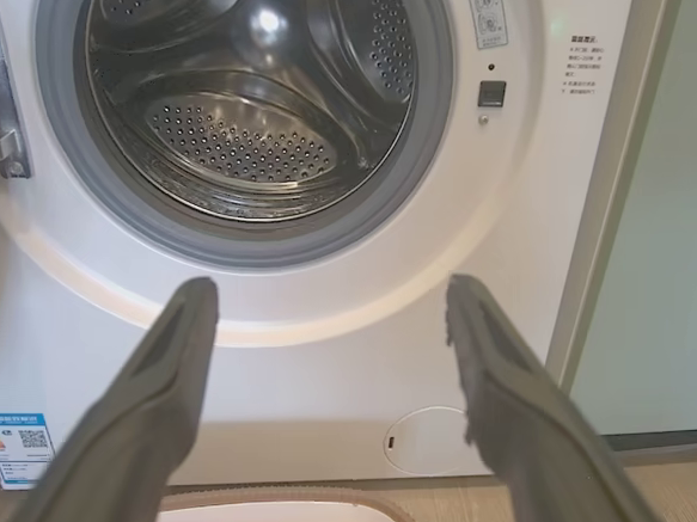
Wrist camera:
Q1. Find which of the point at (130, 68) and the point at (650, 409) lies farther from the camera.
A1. point at (650, 409)

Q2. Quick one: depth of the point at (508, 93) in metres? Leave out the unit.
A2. 0.483

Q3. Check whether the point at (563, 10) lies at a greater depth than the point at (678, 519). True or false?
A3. False

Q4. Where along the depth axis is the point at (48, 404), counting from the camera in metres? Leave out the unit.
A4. 0.615

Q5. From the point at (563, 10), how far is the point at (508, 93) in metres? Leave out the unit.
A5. 0.077

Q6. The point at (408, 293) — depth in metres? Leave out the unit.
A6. 0.575

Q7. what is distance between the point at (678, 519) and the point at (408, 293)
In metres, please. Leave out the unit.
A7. 0.451

